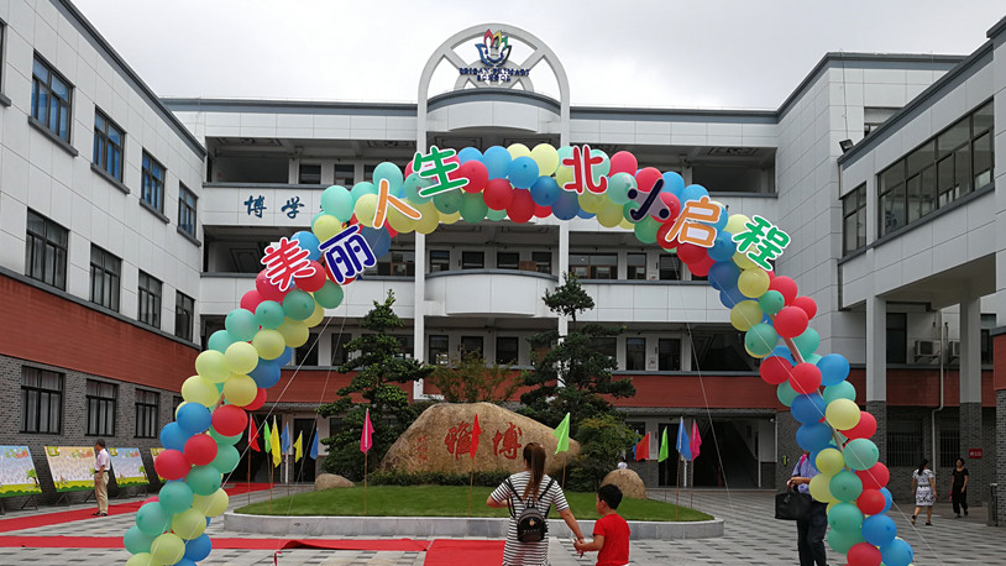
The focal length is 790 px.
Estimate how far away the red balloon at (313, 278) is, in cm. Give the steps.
Opposite edges: (299, 289), (323, 265)
Actual size ≈ 30.5 cm
Apparent size = √((323 − 299)² + (289 − 265)²) = 34 px
Depth = focal length × actual size / apparent size = 790 × 30.5 / 34 = 708.7 cm
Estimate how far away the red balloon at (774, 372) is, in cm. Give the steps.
Opposite edges: (759, 369), (792, 369)
Actual size ≈ 31.0 cm
Apparent size = 792 − 759 = 33 px
Depth = focal length × actual size / apparent size = 790 × 31.0 / 33 = 742.1 cm
